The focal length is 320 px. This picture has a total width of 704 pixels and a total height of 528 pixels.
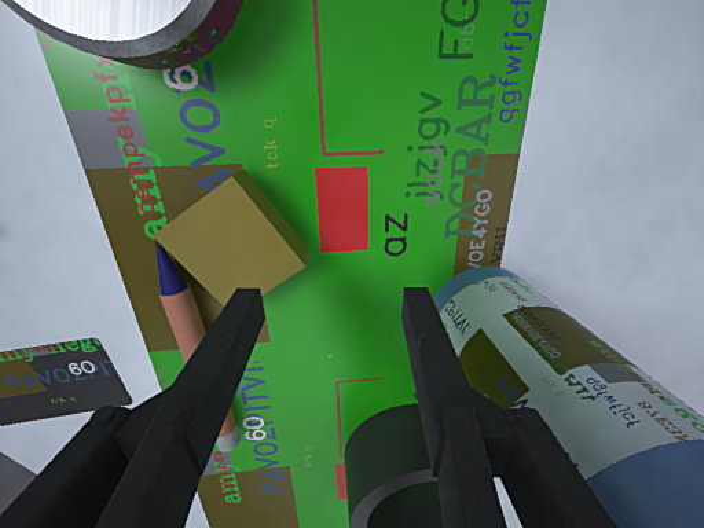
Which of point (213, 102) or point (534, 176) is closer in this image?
point (213, 102)

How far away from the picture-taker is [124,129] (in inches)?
5.74

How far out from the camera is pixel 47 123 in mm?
143

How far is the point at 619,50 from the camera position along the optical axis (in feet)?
0.502

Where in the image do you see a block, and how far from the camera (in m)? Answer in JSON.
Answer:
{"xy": [234, 239], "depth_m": 0.146}

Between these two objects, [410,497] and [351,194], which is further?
[410,497]

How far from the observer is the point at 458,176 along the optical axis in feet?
0.554

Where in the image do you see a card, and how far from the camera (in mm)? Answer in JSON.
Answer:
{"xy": [58, 381], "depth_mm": 197}

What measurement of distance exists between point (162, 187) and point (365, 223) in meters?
0.103

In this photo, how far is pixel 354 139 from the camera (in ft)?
0.514

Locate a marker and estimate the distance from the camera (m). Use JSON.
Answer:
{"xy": [189, 327], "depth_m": 0.174}

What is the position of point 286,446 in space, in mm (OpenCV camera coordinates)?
(-48, 135, 237)

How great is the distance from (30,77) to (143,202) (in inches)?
2.49

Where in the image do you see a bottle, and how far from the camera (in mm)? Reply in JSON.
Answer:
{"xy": [580, 398], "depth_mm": 104}

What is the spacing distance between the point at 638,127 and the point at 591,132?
0.026 metres

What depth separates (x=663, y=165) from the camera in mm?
178

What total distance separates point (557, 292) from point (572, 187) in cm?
6.7

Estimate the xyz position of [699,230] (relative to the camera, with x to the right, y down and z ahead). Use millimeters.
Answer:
(214, -21, 197)

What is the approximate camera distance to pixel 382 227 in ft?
0.578

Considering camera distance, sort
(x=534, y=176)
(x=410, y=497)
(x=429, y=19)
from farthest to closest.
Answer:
(x=410, y=497)
(x=534, y=176)
(x=429, y=19)

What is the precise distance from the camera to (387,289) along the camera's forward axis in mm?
192
